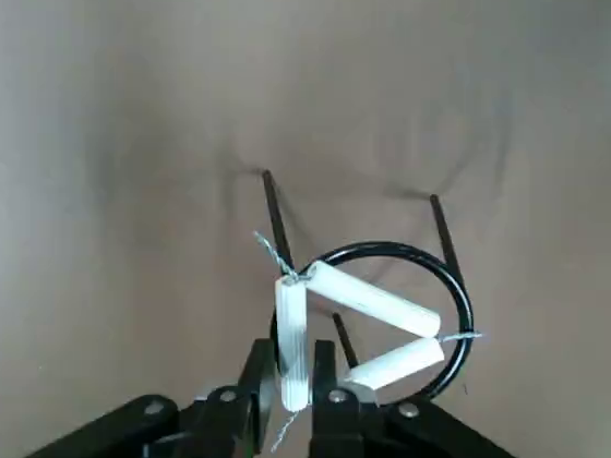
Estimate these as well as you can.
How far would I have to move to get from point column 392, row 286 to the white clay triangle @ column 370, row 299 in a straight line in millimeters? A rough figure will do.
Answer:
That's roughly 152 mm.
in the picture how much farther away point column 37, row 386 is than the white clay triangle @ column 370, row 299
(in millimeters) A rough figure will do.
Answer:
170 mm more distance.
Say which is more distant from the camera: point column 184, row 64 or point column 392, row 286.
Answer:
Probably point column 392, row 286.
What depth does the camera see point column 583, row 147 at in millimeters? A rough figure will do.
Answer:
Close to 269 mm.
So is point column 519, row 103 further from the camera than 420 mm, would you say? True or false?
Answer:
False.
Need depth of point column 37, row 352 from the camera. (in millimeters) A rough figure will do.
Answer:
Somewhere near 314 mm.
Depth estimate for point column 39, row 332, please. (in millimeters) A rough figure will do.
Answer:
309 mm, roughly.
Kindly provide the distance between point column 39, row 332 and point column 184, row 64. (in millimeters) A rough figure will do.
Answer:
Best guess: 217 mm.
